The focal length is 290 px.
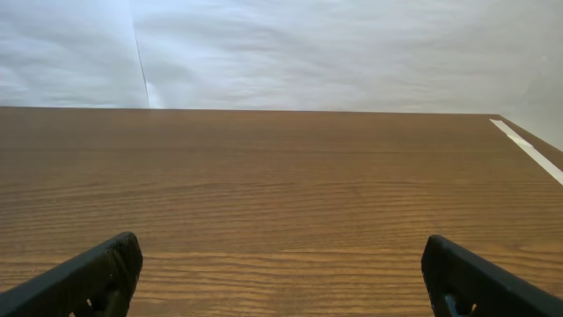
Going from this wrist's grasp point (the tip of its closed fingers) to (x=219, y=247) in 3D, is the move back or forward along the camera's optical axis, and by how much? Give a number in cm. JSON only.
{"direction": "forward", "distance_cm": 21.4}

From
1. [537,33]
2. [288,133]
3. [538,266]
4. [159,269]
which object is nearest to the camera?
[159,269]

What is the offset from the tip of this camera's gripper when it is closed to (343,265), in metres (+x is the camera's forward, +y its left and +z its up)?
(0.202, -0.066, -0.078)

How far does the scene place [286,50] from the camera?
578 mm

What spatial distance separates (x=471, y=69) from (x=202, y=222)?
2.123 ft

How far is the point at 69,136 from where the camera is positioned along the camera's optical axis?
1.665ft

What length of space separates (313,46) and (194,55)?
0.780 feet

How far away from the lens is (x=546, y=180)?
1.490ft

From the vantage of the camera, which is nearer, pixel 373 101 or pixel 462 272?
pixel 462 272

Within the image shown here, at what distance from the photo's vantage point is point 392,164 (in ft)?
1.55

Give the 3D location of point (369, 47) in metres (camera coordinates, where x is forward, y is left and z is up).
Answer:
(0.585, -0.183, 0.233)

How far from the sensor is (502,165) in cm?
48.7

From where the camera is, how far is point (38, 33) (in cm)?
53.4

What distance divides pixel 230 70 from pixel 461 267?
1.895 ft

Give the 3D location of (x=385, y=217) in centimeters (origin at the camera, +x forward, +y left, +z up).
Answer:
(36.7, -13.5, -7.1)

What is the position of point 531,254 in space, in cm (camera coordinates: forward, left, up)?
(32.4, -28.5, -10.6)

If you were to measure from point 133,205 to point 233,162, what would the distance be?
0.16 m

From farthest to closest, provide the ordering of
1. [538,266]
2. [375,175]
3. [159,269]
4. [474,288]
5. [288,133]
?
[288,133] > [375,175] > [538,266] > [159,269] > [474,288]

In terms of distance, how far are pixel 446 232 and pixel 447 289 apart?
306mm

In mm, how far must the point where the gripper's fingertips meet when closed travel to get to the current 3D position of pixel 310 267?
215

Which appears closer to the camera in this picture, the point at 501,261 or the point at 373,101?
the point at 501,261

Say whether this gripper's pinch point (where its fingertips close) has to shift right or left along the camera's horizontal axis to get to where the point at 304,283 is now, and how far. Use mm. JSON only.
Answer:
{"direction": "right", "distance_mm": 24}

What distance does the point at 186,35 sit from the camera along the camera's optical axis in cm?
55.0

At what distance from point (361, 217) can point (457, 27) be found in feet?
1.56

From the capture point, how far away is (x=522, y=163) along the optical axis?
496mm

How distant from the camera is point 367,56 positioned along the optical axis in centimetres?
59.5

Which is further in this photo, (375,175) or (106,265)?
(375,175)
